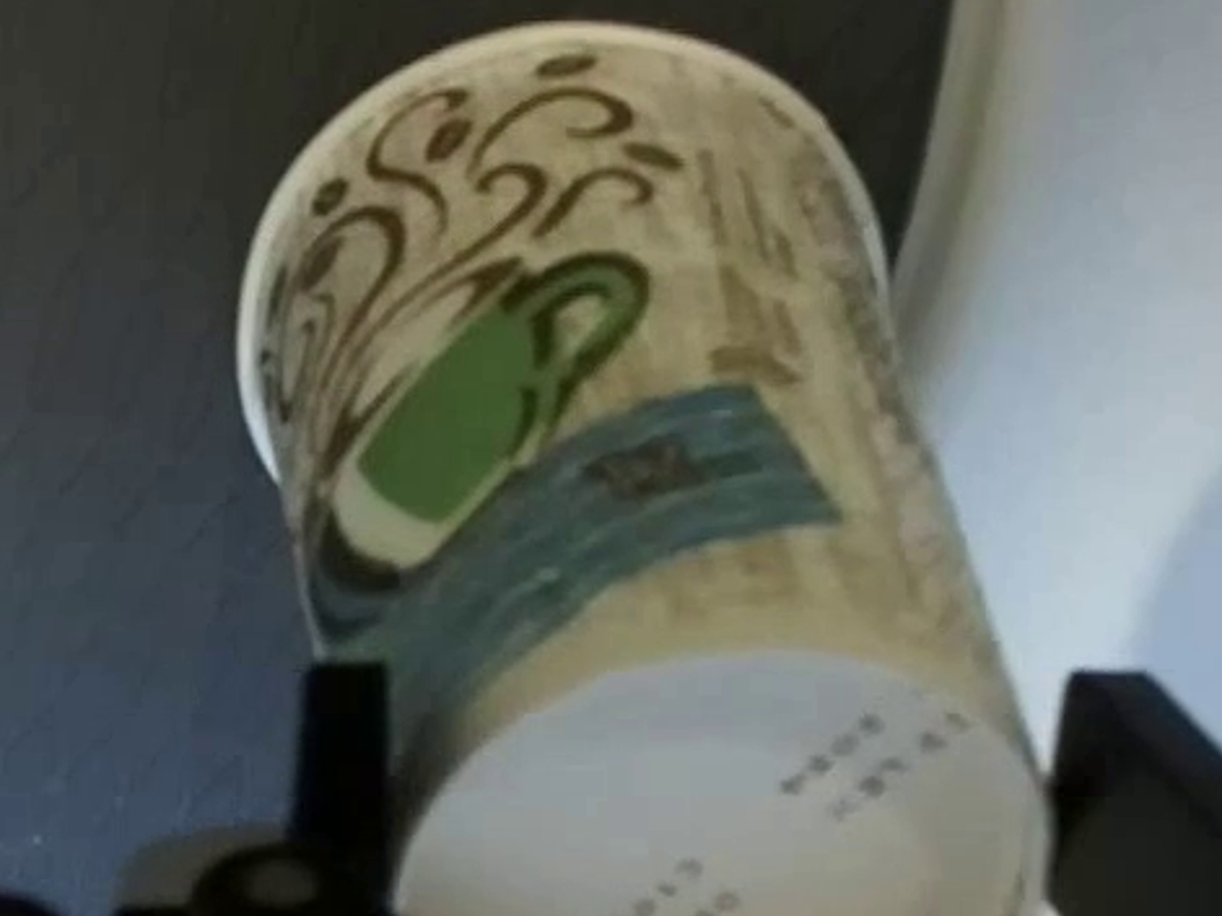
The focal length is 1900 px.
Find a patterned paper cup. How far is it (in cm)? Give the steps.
Location: (572, 369)
Edges: (372, 658), (940, 491)
Size in pixels = sqrt((940 - 372)^2 + (658 - 491)^2) = 592 px
True size ≈ 5.3 cm
Depth = focal length * true size / size in pixels = 1900 * 5.3 / 592 = 17.0 cm
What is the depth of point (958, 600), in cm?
16.1
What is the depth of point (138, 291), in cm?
25.6
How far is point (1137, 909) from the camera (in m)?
0.147
